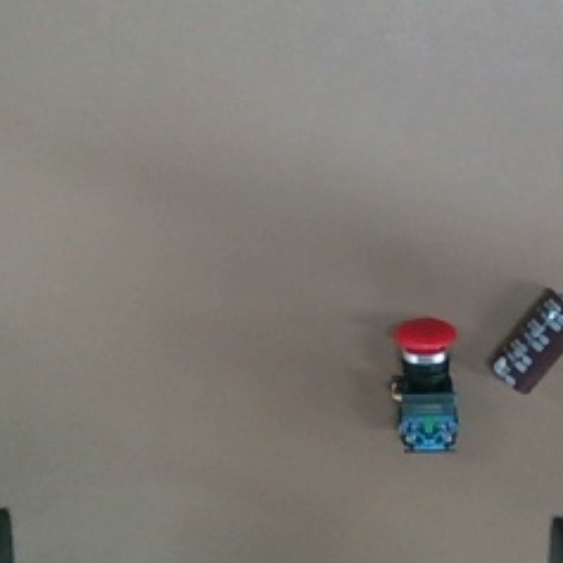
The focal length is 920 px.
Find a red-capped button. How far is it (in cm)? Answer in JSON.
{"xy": [426, 338], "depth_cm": 55.3}
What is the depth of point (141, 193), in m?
0.577
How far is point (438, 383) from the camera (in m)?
0.562
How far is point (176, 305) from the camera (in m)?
0.589
